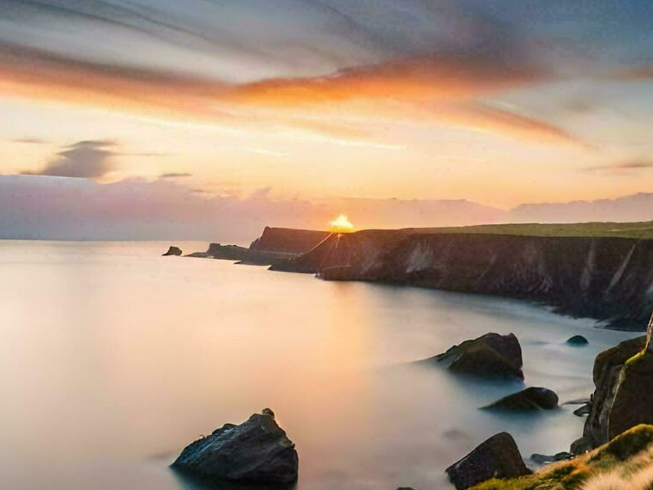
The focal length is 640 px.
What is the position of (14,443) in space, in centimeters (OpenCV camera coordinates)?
(-1806, 1152, 3492)

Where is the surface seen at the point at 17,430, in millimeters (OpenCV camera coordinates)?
(-19220, 11589, 37642)

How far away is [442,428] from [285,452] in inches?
558

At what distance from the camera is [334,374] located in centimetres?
5824

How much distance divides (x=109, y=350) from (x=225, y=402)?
27.6 metres

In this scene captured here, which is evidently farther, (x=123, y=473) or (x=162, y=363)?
(x=162, y=363)

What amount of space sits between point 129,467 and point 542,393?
28.3 m

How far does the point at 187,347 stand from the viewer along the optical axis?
7166cm

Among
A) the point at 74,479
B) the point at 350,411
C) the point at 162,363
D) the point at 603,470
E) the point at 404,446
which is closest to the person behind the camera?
the point at 603,470

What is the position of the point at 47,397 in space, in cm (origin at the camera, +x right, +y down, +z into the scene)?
(-2135, 1172, 4653)

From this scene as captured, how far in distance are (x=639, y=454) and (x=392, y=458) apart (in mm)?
19425

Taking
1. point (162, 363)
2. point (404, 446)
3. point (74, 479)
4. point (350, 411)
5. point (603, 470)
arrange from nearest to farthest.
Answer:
point (603, 470) → point (74, 479) → point (404, 446) → point (350, 411) → point (162, 363)

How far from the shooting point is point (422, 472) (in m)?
31.3

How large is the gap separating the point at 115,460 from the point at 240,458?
27.2 feet

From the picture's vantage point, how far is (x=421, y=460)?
110 ft

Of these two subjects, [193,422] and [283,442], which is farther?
[193,422]

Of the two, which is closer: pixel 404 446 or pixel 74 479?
pixel 74 479

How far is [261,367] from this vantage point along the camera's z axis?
60.5m

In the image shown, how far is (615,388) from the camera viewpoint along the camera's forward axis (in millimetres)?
29784

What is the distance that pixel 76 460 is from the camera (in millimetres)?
32198

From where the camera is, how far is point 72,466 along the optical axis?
31179 mm

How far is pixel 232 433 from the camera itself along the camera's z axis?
98.2ft

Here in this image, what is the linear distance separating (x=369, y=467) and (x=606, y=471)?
17746 millimetres
